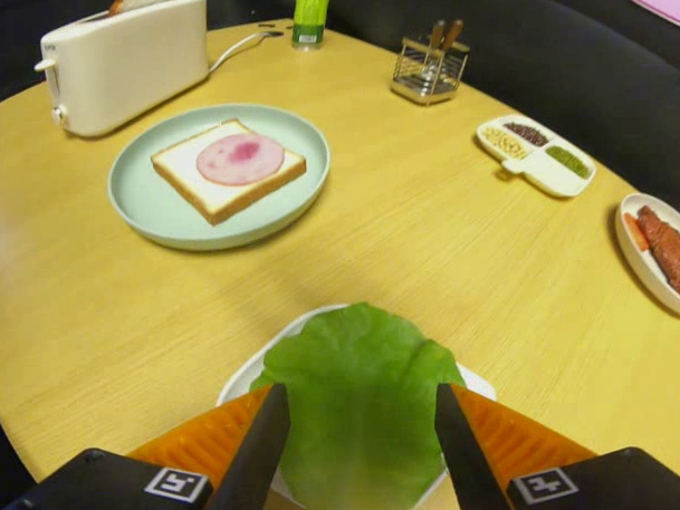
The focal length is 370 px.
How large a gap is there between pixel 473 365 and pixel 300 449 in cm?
14.0

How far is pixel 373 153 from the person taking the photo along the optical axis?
0.38 metres

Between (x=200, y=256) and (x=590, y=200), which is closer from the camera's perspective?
(x=200, y=256)

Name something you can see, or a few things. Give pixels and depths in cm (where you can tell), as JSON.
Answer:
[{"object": "pale green plate", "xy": [150, 217], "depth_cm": 26.6}, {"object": "white toaster", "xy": [123, 64], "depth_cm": 29.8}, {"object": "wire cutlery holder", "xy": [428, 67]}, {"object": "small white tray", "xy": [246, 377], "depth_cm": 19.0}, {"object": "green bottle", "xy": [310, 7], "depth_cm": 49.9}, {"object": "green lettuce leaf", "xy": [360, 413]}]

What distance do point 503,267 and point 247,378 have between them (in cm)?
22.7

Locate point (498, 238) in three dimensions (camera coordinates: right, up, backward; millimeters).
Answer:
(146, 17, -316)

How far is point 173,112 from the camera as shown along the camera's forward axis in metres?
0.39

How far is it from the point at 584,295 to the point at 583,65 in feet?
1.50

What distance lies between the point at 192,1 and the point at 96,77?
167mm

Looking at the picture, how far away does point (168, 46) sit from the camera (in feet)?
1.11

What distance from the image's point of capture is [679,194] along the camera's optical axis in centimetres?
41.7

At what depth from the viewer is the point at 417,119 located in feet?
1.46

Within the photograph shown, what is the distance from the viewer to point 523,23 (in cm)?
44.0

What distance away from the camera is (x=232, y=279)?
25.5 cm

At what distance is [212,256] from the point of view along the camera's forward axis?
10.43 inches

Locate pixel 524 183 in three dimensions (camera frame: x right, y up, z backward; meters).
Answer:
(0.212, 0.095, -0.379)

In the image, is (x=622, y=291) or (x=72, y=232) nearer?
(x=72, y=232)

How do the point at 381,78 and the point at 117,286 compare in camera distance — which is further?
the point at 381,78
